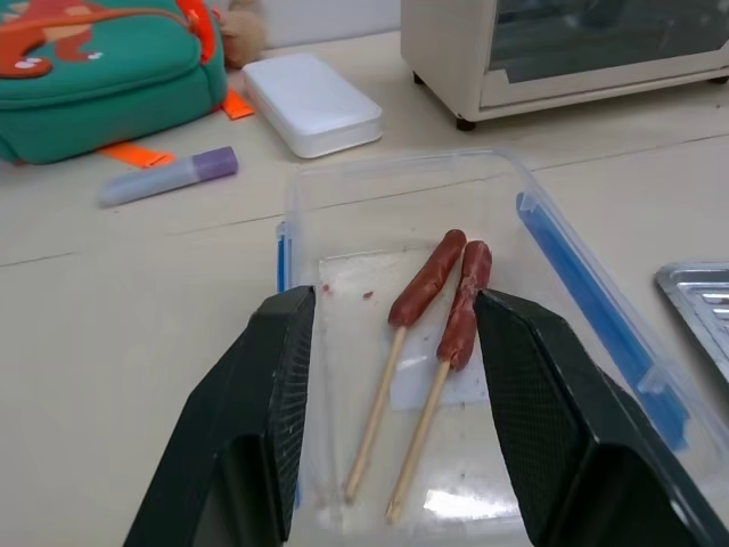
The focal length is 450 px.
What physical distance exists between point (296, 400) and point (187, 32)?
47.0cm

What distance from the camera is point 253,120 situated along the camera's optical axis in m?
0.476

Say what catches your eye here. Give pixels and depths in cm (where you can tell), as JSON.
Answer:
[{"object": "clear box", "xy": [341, 194]}, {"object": "wooden skewer", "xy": [371, 426], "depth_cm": 21.6}]

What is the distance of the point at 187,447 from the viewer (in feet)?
0.197

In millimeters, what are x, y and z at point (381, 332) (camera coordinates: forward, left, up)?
(262, -15, -33)

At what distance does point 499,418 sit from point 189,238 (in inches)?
11.80

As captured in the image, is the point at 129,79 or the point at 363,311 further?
the point at 129,79

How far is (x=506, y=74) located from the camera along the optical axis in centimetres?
36.0

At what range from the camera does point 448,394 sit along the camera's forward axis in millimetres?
222

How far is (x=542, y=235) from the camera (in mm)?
224

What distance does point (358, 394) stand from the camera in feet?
0.764

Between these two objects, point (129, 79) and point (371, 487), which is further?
point (129, 79)

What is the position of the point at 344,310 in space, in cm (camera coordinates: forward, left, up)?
(27.6, 0.6, -2.1)

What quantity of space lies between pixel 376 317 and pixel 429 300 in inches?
1.35

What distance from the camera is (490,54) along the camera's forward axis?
0.339 m

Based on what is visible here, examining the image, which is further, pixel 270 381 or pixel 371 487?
pixel 371 487

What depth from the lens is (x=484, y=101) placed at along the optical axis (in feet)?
1.217

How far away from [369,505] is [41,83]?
1.395 ft
